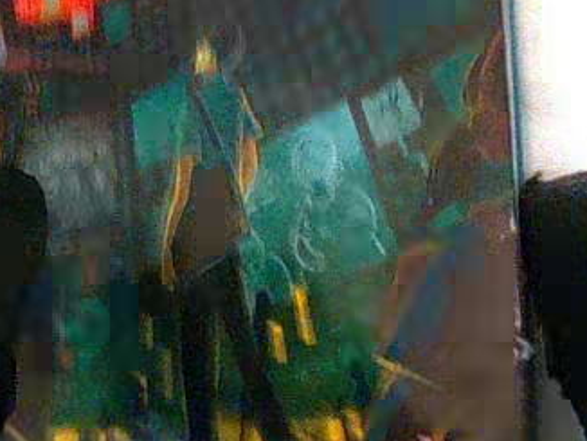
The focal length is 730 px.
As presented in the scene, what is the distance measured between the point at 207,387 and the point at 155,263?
0.073ft

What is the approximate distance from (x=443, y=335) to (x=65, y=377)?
0.219ft

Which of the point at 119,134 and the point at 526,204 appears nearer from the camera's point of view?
the point at 526,204

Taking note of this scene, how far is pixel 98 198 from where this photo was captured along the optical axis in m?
0.126

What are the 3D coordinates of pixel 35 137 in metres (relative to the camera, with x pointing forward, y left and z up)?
(0.130, 0.048, 0.015)

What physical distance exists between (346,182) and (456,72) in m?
0.021

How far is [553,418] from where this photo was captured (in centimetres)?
10.4

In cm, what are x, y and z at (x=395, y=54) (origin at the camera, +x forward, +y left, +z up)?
(10.1, -1.4, 2.3)

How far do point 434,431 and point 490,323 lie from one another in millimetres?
16

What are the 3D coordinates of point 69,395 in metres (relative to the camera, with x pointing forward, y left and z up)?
(0.127, 0.039, -0.030)

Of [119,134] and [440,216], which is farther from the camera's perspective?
[119,134]

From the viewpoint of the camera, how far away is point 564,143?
11.0 cm

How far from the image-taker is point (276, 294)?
0.355ft

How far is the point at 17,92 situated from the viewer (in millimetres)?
134

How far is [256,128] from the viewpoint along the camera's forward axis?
110mm

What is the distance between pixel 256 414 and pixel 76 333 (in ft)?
0.126

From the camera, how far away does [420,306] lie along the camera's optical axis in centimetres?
10.1

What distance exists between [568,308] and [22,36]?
0.107 metres

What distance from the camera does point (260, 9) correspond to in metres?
0.112

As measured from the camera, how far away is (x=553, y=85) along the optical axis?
11.1cm
